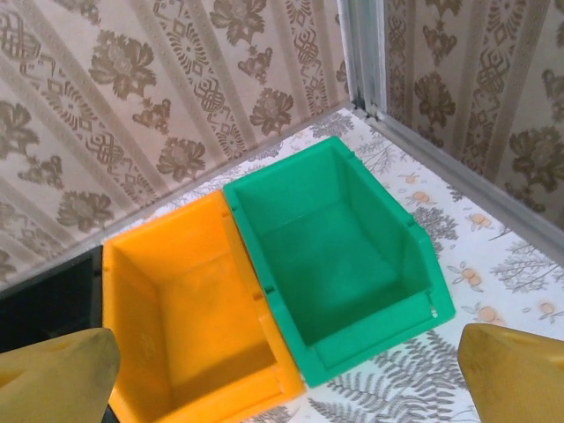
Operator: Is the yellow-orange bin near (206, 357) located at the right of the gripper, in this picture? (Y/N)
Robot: N
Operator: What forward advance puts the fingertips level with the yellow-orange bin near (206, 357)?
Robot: 5.9 inches
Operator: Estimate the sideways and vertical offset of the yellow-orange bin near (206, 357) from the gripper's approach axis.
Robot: left by 2.7 inches; down by 6.8 inches
